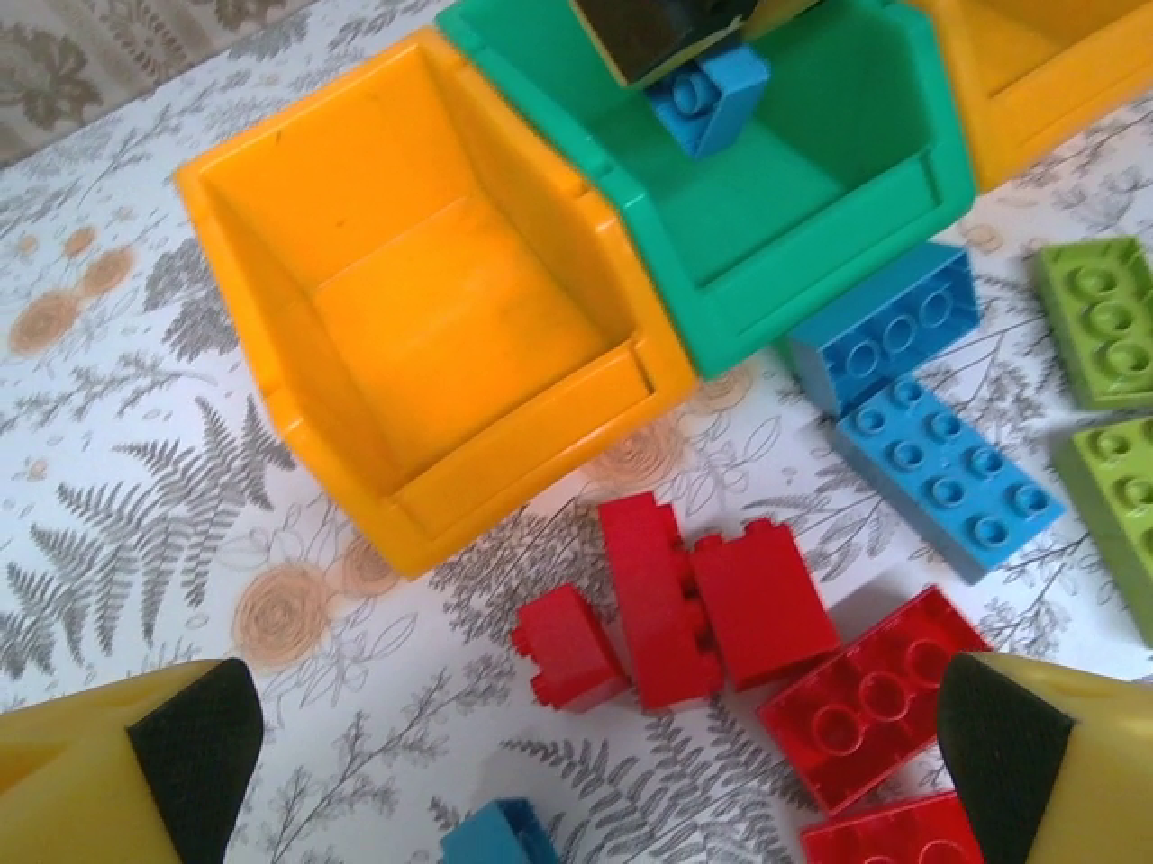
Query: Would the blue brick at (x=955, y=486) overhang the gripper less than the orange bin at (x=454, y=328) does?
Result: yes
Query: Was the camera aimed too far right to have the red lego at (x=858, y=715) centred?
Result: no
